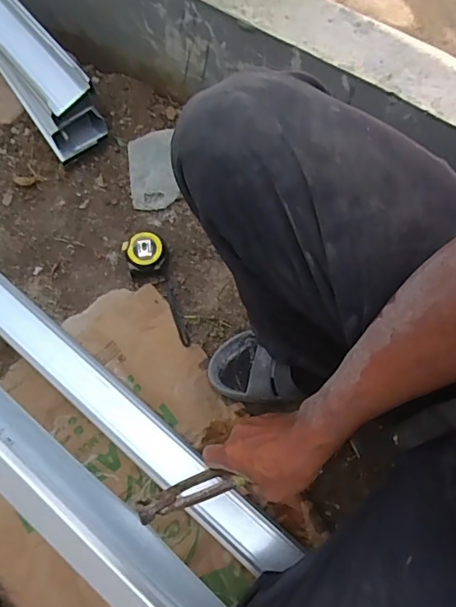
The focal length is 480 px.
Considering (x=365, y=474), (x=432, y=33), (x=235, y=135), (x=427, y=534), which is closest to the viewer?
(x=235, y=135)

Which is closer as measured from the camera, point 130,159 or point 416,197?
point 416,197

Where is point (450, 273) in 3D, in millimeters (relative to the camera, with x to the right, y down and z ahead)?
(153, -20, 338)

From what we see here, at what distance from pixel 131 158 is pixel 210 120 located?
1.803 ft

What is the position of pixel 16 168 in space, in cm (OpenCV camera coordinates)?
(-39.9, -25.2, 92.3)

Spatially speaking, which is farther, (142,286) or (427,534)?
(142,286)

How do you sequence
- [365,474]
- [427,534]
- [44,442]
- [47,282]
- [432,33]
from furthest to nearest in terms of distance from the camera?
[432,33]
[47,282]
[365,474]
[44,442]
[427,534]

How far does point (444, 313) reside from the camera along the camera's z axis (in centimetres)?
33.8

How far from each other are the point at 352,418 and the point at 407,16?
1.17 m

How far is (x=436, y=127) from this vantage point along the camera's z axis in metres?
0.60

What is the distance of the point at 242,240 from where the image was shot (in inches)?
15.86

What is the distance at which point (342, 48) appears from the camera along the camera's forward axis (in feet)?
2.10

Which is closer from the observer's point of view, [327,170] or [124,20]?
[327,170]

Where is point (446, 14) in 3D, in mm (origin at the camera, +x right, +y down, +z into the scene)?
(516, -681, 1209)

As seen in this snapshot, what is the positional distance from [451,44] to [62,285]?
105.0 cm

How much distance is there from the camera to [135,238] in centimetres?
78.8

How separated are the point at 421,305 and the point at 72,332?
576 millimetres

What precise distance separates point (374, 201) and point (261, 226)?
8.9cm

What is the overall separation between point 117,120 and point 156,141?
0.10 meters

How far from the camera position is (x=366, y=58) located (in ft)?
2.08

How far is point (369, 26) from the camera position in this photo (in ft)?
2.13

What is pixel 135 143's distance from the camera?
0.89 m

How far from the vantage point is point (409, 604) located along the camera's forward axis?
424 mm
